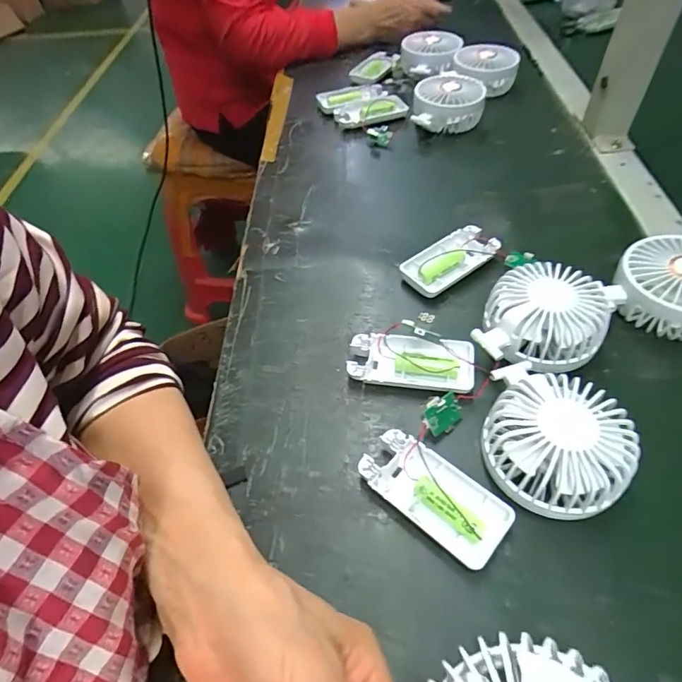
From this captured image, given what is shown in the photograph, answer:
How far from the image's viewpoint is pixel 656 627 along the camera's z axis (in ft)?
0.835

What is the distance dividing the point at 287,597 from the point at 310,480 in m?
0.121

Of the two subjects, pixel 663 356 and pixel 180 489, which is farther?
pixel 663 356

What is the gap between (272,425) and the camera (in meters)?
0.349

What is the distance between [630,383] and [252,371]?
0.296 meters

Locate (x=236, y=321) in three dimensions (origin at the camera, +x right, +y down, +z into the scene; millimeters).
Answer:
(-93, -17, 416)

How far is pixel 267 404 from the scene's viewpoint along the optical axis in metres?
0.361

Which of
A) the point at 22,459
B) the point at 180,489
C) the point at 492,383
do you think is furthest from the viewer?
the point at 492,383

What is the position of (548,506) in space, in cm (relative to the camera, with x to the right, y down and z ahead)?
(12.5, 10.0, 28.1)

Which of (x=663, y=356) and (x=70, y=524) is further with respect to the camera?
(x=663, y=356)

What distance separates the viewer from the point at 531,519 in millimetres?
290

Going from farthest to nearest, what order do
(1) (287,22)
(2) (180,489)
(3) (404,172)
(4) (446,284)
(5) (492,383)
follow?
(1) (287,22) > (3) (404,172) > (4) (446,284) > (5) (492,383) > (2) (180,489)

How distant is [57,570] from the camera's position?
0.575ft

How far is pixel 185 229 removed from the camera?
1085 millimetres

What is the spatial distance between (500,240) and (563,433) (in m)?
0.225

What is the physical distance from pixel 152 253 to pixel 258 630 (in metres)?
1.107

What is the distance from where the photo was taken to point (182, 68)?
77.9cm

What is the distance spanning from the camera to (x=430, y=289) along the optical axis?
0.416 m

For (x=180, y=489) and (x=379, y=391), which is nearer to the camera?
(x=180, y=489)

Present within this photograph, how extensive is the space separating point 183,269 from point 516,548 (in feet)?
3.474

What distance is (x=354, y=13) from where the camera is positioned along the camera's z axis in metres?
0.788

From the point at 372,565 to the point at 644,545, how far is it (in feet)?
0.537

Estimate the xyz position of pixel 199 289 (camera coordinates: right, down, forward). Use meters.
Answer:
(-0.363, -0.133, 1.191)
